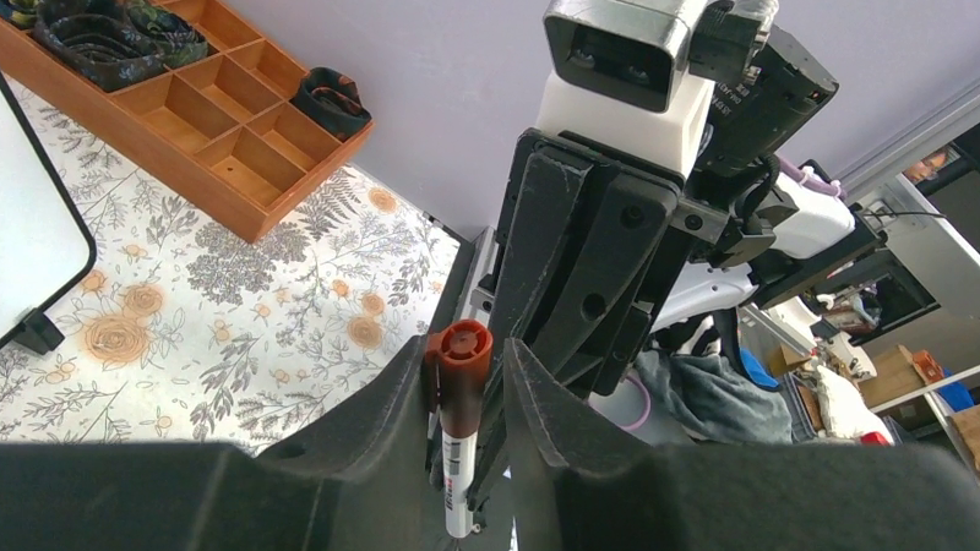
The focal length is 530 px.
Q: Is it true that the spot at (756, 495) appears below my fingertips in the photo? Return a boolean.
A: True.
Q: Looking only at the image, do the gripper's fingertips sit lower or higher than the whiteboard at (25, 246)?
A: Lower.
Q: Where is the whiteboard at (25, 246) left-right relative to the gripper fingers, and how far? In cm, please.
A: 29.5 centimetres left.
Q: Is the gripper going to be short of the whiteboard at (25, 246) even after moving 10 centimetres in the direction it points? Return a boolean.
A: True
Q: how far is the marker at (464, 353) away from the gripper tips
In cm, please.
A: 3.2 centimetres.
